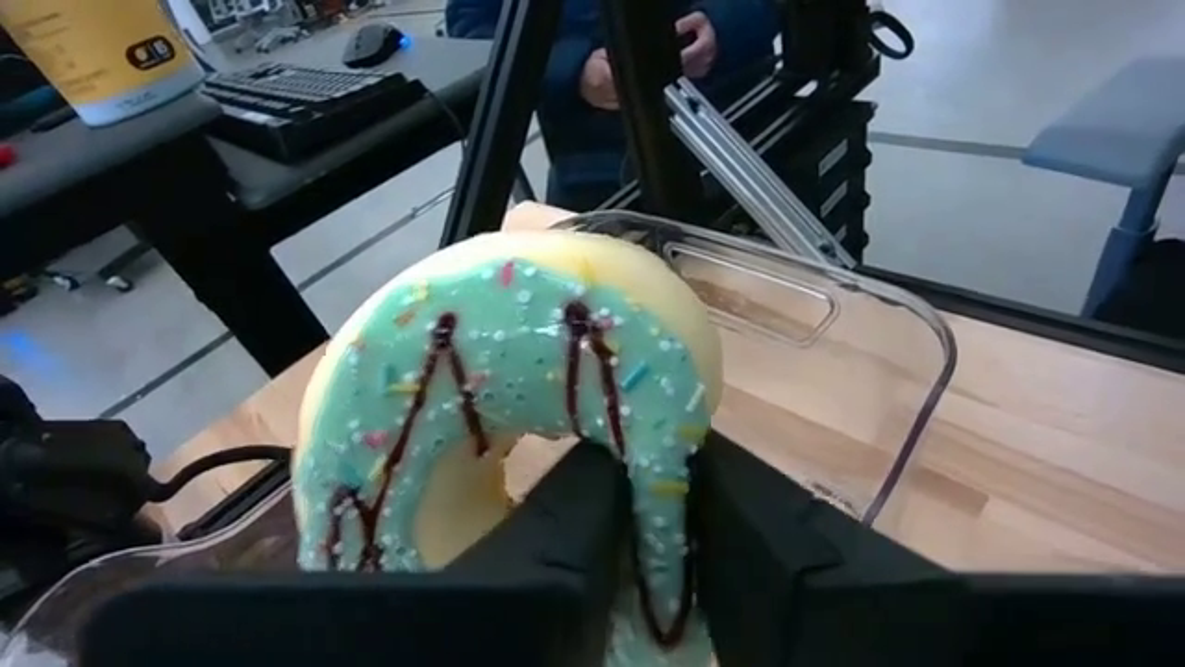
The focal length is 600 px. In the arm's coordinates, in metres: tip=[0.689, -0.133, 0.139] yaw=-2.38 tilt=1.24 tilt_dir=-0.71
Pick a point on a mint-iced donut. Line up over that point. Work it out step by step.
Mint-iced donut: at (510, 417)
Going straight down, the gripper lands at: (653, 443)
Gap right in the image: about -0.017 m
Gap up in the image: about -0.010 m, ignoring height (the point only appears above the landing spot because of the viewpoint)
Image right, in the arm's axes = (cos(yaw), sin(yaw)) = (cos(-2.38), sin(-2.38)) = (-0.724, -0.690)
Image up, in the arm's axes = (-sin(yaw), cos(yaw)) = (0.690, -0.724)
Move = gap right * image right + gap up * image up = -0.017 * (-0.724, -0.690) + (-0.010) * (0.690, -0.724) = (0.005, 0.019) m
Goal = tip + move = (0.689, -0.133) + (0.005, 0.019) = (0.694, -0.114) m
Distance to move = sqrt(0.005^2 + 0.019^2) = 0.01965 m
Lined up to begin with (within 0.02 m)? 0.01965 < 0.02, so yes
